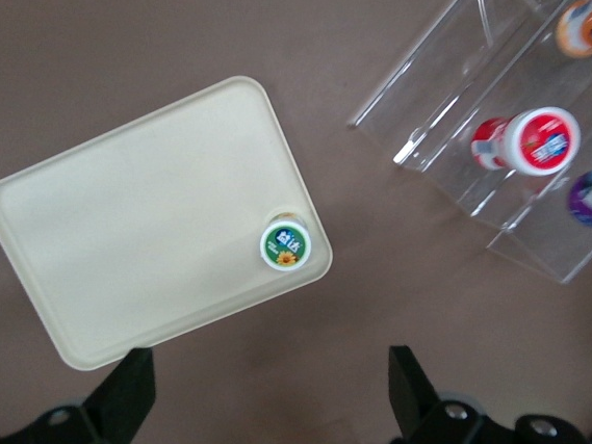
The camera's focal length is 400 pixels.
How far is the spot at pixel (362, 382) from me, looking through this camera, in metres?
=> 0.537 metres
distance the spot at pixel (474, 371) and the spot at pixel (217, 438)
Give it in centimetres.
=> 35.9 centimetres
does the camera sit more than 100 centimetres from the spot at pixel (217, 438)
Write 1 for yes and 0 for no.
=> 0
